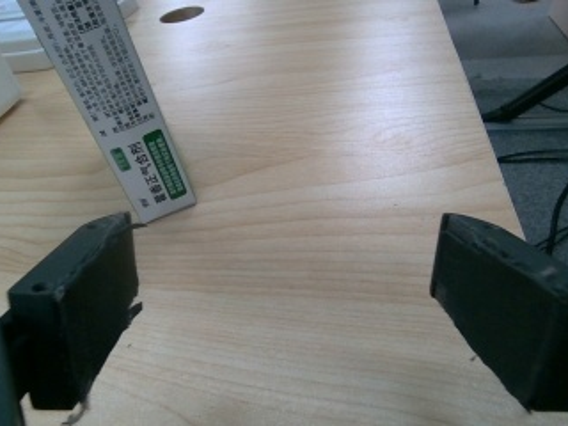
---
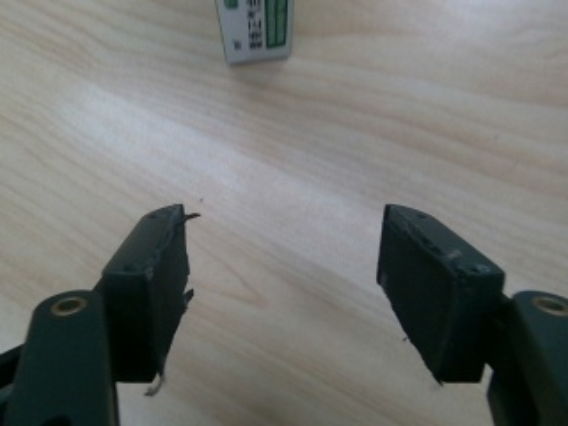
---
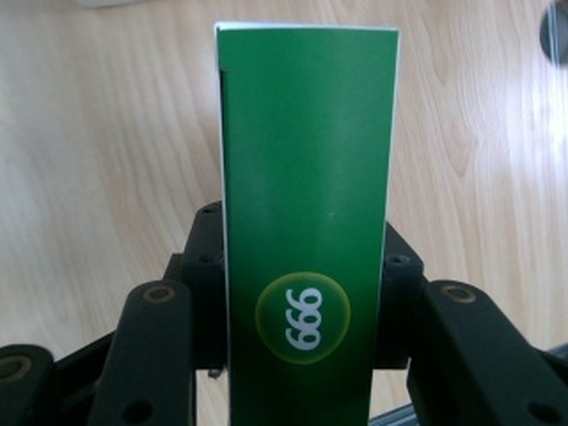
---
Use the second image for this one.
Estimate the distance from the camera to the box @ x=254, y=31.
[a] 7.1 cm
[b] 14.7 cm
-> [b]
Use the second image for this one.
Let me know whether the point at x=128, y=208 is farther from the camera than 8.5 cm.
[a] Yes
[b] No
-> [a]
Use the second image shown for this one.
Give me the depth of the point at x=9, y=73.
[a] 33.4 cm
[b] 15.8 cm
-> [b]
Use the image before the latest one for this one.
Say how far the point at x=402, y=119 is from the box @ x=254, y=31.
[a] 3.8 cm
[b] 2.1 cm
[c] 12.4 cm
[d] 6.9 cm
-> [d]
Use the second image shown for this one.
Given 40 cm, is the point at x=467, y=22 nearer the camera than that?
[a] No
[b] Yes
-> [b]
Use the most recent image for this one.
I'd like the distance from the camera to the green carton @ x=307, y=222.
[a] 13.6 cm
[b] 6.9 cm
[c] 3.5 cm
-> [b]
